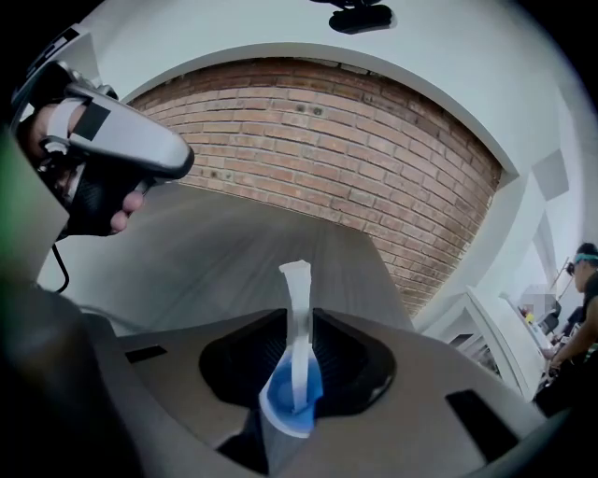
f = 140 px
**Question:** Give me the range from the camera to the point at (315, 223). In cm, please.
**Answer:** Around 56.4 centimeters.

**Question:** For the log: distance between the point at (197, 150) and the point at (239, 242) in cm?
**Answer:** It's about 64.8 centimeters.

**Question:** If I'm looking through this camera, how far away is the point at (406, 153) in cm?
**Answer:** 44.0 centimeters, roughly.

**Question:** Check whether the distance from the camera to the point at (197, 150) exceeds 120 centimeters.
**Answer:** Nope

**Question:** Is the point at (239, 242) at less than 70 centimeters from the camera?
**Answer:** Yep

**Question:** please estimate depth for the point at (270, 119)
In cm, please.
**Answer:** 47.7 centimeters from the camera.

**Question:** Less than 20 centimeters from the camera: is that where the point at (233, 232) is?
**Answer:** Nope

